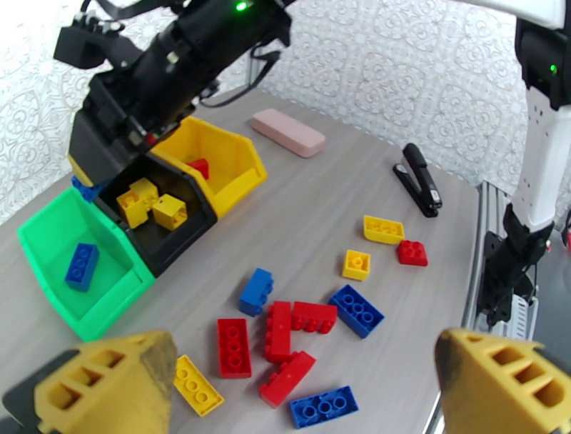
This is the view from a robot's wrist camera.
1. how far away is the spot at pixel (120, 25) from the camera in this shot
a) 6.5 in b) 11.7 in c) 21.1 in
a)
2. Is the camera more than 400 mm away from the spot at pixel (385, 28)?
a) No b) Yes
b)
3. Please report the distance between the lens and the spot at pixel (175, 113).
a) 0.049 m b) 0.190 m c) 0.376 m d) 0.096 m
b)
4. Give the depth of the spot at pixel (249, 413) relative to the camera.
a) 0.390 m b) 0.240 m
b)
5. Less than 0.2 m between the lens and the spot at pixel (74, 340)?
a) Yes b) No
b)
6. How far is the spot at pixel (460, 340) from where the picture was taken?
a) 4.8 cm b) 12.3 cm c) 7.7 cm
c)
